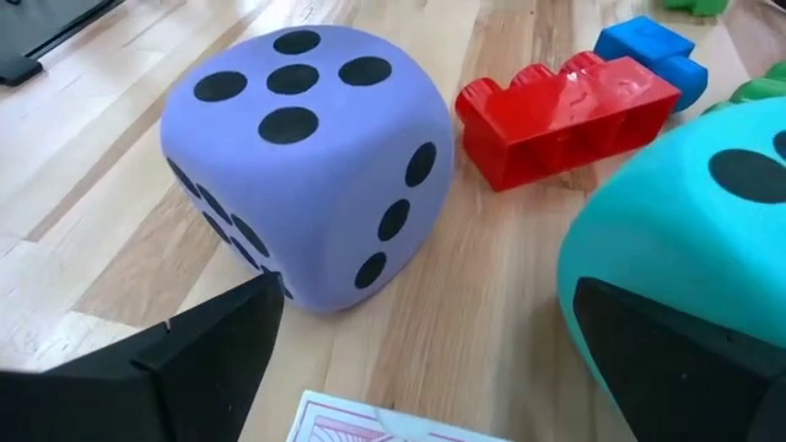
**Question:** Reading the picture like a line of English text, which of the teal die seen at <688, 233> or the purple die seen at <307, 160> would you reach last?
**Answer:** the teal die

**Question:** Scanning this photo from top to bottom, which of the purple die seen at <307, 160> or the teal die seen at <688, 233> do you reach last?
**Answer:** the teal die

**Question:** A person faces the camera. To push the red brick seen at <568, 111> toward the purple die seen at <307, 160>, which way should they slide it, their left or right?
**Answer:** right

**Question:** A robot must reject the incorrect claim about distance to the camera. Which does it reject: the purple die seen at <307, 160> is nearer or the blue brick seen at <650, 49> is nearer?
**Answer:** the blue brick is nearer

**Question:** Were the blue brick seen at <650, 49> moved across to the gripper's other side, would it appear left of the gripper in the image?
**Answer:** yes

